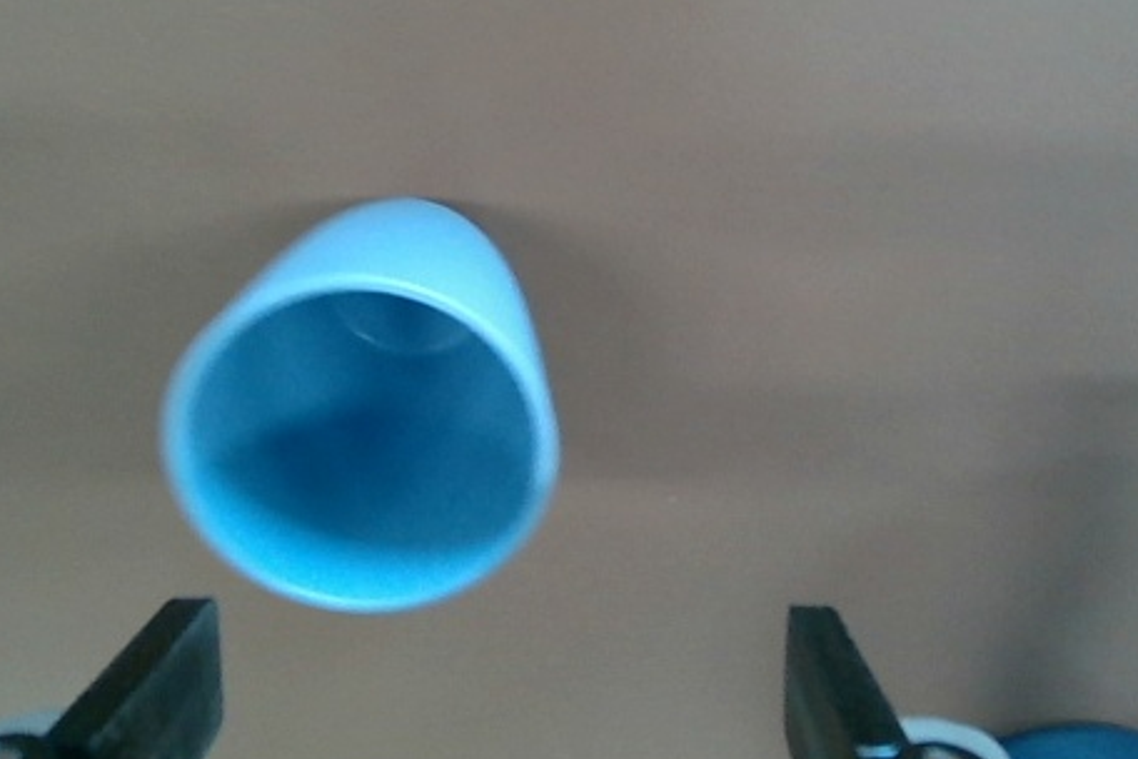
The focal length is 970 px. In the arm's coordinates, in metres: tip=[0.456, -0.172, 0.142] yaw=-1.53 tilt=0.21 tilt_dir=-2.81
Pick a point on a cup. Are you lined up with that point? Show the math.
Cup: at (360, 428)
Spot straight below the gripper: (508, 461)
Offset right in the picture ≈ -0.042 m
Offset up in the picture ≈ -0.015 m (measured in the arm's xy plane; from this camera angle, the point appears above the landing spot)
Picture right, in the arm's axes = (cos(yaw), sin(yaw)) = (cos(-1.53), sin(-1.53)) = (0.041, -0.999)
Picture up, in the arm's axes = (-sin(yaw), cos(yaw)) = (0.999, 0.041)
Move = offset right × picture right + offset up × picture up = -0.042 × (0.041, -0.999) + (-0.015) × (0.999, 0.041) = (-0.017, 0.041) m
Target = tip + move = (0.456, -0.172) + (-0.017, 0.041) = (0.439, -0.131) m
Length of the move = √((-0.017)² + 0.041²) = 0.044 m
Lined up (within 0.02 m)? 0.044 ≥ 0.02, so no
